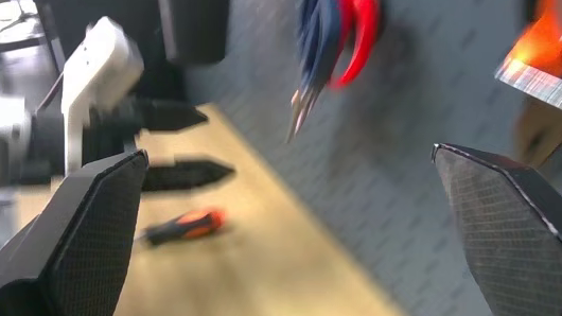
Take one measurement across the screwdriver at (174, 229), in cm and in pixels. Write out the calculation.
True size ≈ 9.0 cm
Endpoints: (139, 238), (223, 217)
Apparent size = sqrt((223 - 139)^2 + (238 - 217)^2) = 87 px
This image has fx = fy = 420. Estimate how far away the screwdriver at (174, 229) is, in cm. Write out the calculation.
Depth = focal length * true size / apparent size = 420 * 9.0 / 87 = 43.4 cm
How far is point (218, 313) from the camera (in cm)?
36.6
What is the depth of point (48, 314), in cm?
6.3
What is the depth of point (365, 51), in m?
0.279
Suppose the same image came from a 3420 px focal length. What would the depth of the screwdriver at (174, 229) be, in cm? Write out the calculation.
Depth = focal length * true size / apparent size = 3420 * 9.0 / 87 = 353.8 cm
